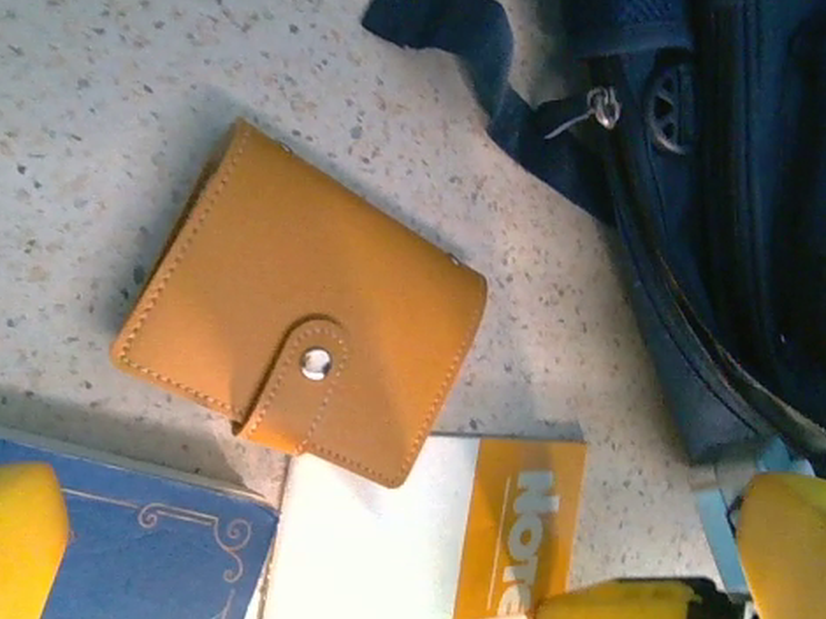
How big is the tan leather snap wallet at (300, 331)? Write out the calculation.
Actual size ~ 7.9 cm
Edges: (239, 437), (373, 206)
Size in the image = sqrt((373 - 239)**2 + (437 - 206)**2) = 267 px
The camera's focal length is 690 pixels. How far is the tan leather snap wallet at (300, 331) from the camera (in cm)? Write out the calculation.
Distance = focal length * actual size / size in the image = 690 * 7.9 / 267 = 20.4 cm
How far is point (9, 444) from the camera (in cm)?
16.5
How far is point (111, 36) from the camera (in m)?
0.191
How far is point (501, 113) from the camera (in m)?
0.258
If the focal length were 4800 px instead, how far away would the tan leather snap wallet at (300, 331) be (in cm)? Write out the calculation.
Distance = focal length * actual size / size in the image = 4800 * 7.9 / 267 = 142.0 cm
